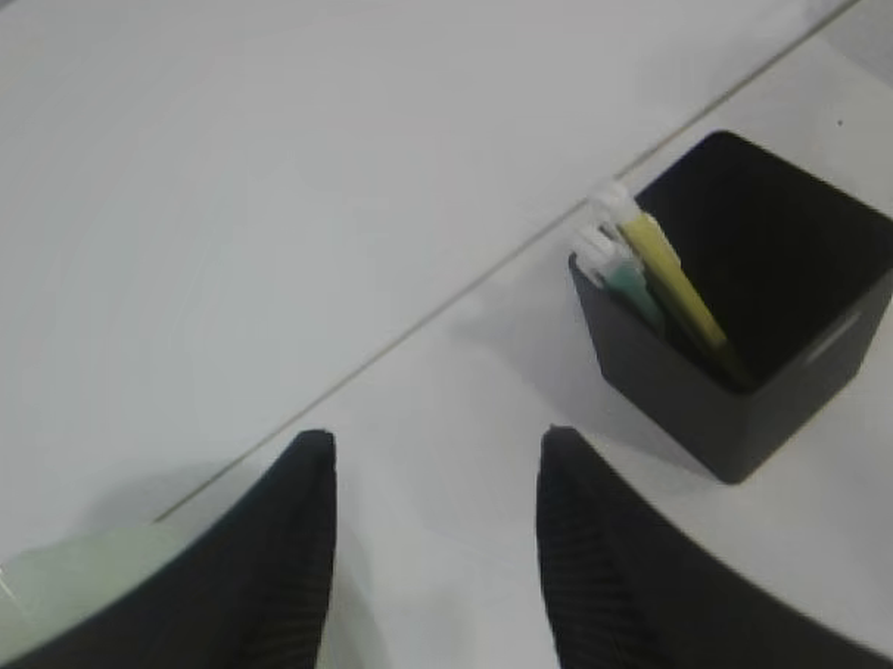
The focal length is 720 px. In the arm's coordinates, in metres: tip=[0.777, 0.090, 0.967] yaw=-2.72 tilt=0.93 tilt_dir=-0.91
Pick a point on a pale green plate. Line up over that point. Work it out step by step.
Pale green plate: at (52, 604)
Going straight down, the gripper lands at: (580, 620)
Error right in the picture: about -0.213 m
Error up in the picture: about 0.007 m
Picture right, in the arm's axes = (cos(yaw), sin(yaw)) = (cos(-2.72), sin(-2.72)) = (-0.912, -0.409)
Picture up, in the arm's axes = (-sin(yaw), cos(yaw)) = (0.409, -0.912)
Move = error right * picture right + error up * picture up = -0.213 * (-0.912, -0.409) + 0.007 * (0.409, -0.912) = (0.197, 0.081) m
Target = tip + move = (0.777, 0.090) + (0.197, 0.081) = (0.974, 0.171) m
Length of the move = sqrt(0.197^2 + 0.081^2) = 0.213 m
Lined up already (within 0.02 m)? 0.213 >= 0.02, so no
